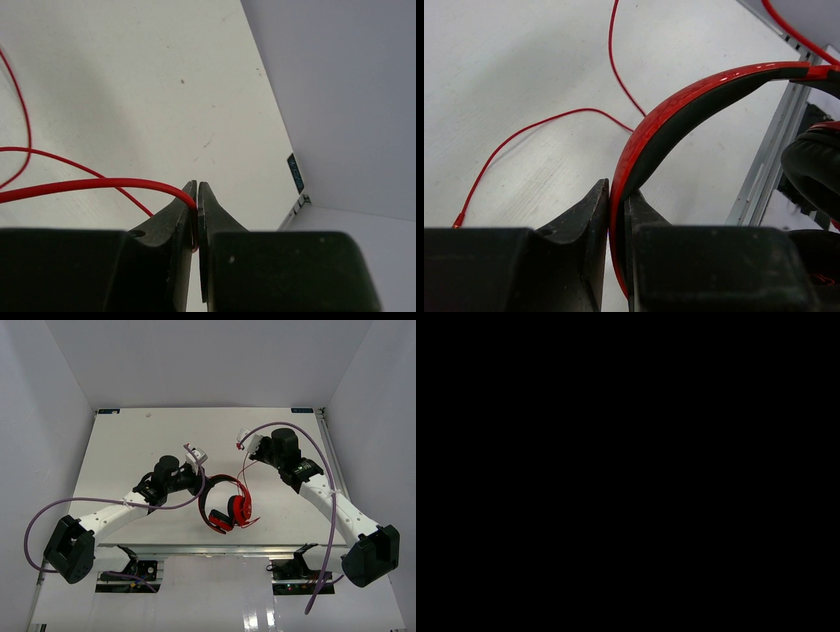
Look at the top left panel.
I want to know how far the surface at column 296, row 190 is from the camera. 0.64 metres
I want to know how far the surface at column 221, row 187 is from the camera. 0.47 metres
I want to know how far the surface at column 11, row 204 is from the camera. 0.27 metres
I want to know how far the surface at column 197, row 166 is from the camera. 0.43 metres
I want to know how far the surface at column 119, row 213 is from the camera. 0.34 metres
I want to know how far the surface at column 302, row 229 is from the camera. 0.65 metres
